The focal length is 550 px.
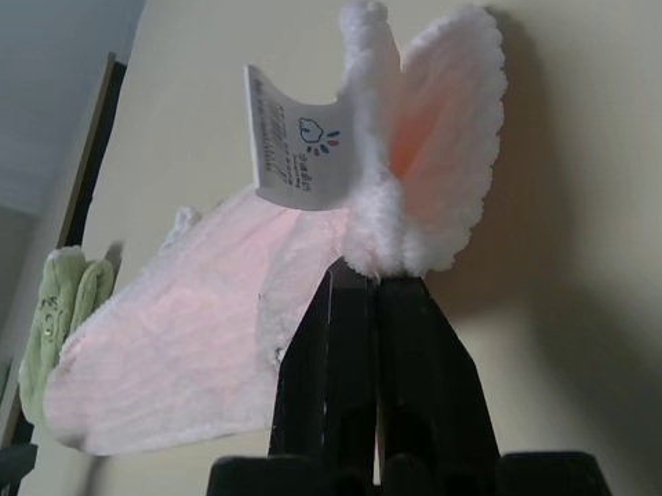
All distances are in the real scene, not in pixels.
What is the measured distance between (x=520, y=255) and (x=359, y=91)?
55mm

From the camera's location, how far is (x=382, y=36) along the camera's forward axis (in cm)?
13.0

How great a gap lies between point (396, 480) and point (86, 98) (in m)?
1.730

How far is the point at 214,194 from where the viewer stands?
34.9 centimetres

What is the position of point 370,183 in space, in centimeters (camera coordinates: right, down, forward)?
(0.9, -1.4, 12.0)

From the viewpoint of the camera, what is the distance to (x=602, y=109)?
124 millimetres

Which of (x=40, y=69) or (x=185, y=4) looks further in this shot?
(x=40, y=69)

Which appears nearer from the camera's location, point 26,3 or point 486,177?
point 486,177

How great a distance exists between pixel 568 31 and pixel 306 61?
6.63 inches

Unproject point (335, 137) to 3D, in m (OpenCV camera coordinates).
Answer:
(0.001, -0.025, 0.124)

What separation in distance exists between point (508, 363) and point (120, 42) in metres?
1.509

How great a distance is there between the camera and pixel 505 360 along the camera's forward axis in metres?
0.128

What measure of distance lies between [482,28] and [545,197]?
0.048 m

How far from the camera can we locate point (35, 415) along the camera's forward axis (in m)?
0.525

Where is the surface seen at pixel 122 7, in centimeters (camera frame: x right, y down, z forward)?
(-51.5, -59.4, 129.4)

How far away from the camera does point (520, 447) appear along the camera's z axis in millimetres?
118

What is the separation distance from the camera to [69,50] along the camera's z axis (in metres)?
1.406

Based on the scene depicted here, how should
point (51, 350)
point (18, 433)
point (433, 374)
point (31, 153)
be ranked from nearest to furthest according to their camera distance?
point (433, 374) → point (51, 350) → point (18, 433) → point (31, 153)

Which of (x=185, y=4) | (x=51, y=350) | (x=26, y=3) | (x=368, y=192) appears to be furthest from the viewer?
(x=26, y=3)

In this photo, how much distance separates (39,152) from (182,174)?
5.185ft

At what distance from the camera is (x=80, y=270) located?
0.558 meters

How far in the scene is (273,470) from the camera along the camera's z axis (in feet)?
0.212

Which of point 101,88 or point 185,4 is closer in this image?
point 185,4
